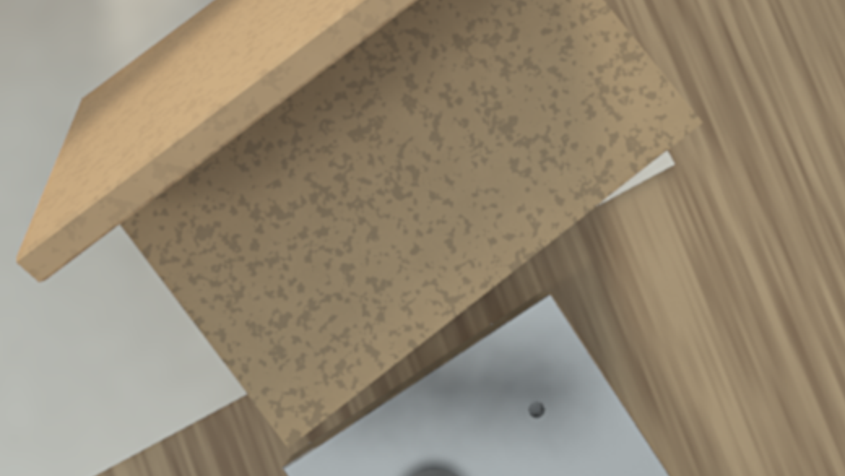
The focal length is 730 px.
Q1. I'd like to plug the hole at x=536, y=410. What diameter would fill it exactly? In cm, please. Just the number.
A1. 0.4

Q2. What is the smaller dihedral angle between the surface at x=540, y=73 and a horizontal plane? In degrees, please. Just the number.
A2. 0

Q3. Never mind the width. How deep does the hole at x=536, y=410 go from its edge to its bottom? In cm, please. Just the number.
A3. 0.6

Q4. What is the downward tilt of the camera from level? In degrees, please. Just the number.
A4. 87

